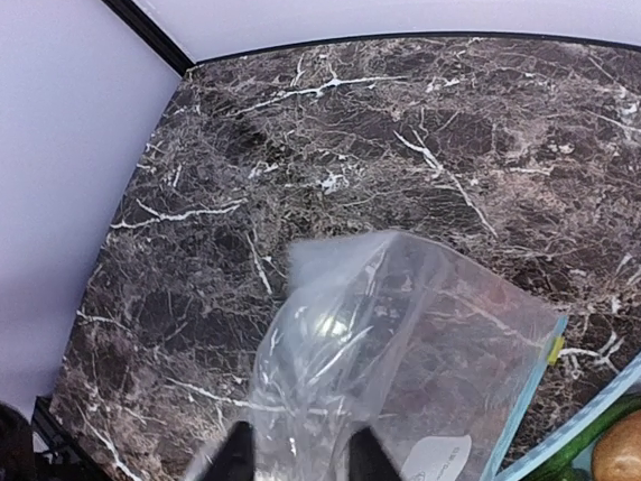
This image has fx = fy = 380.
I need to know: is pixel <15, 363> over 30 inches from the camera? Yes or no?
No.
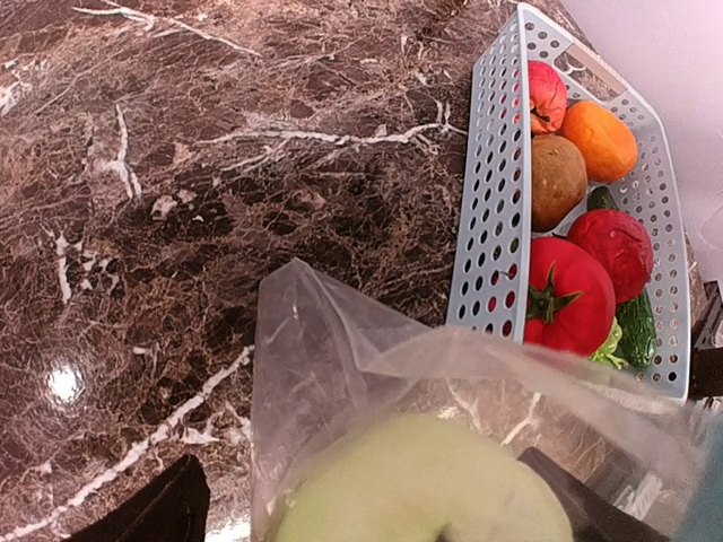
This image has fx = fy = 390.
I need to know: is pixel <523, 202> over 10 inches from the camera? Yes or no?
No.
